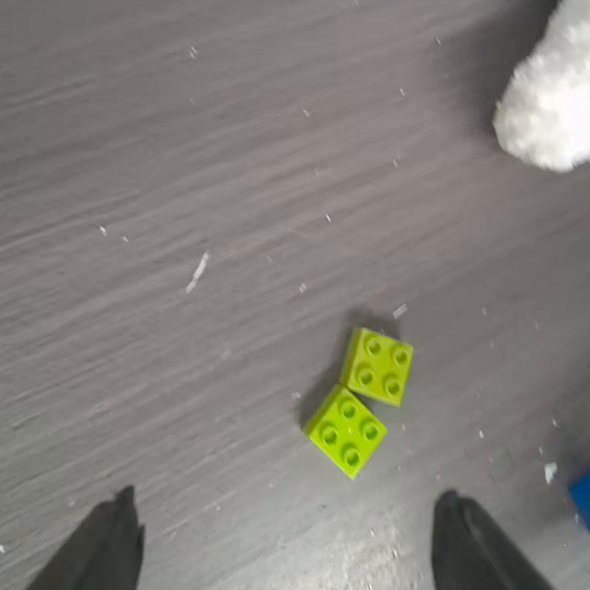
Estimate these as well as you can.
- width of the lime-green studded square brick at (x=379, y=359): 36 millimeters
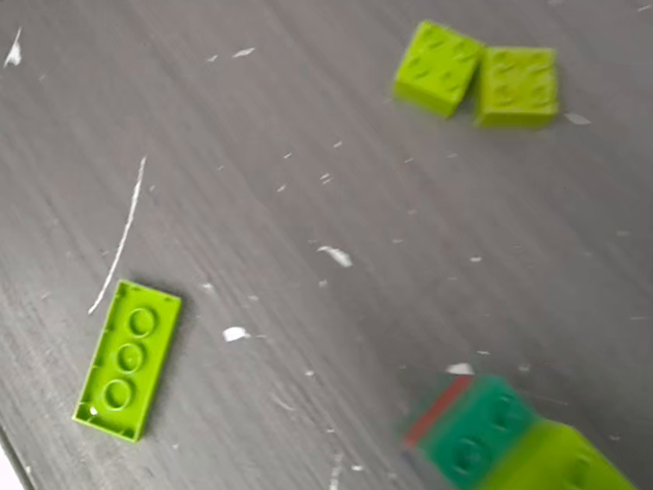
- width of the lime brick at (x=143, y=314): 32 millimeters
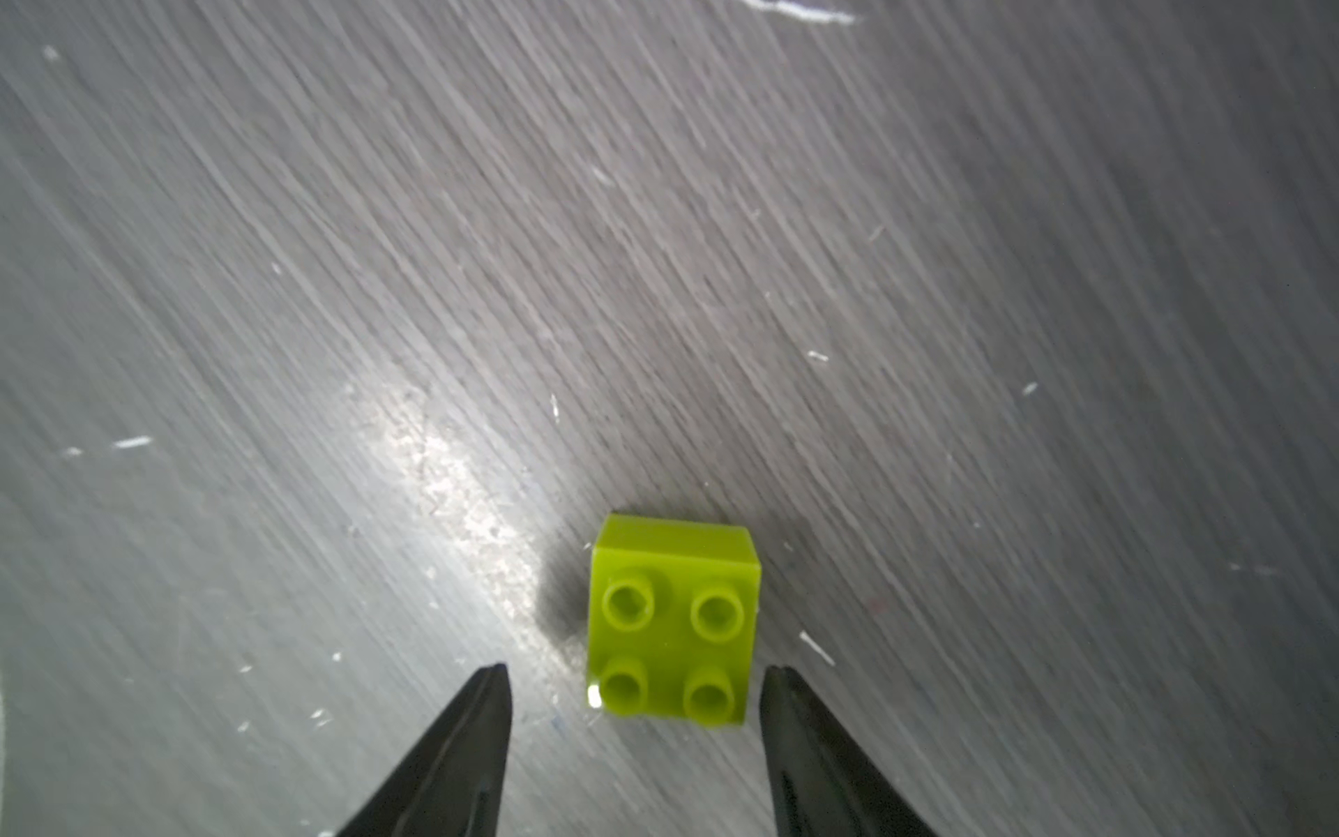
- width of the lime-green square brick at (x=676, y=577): 32 millimeters
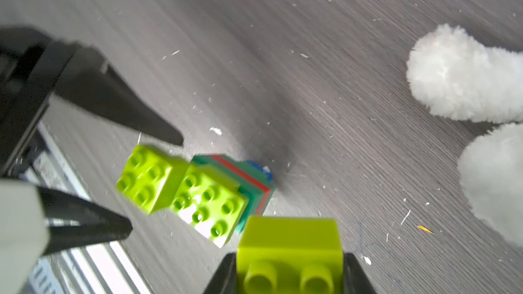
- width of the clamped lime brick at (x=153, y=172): 37 millimeters
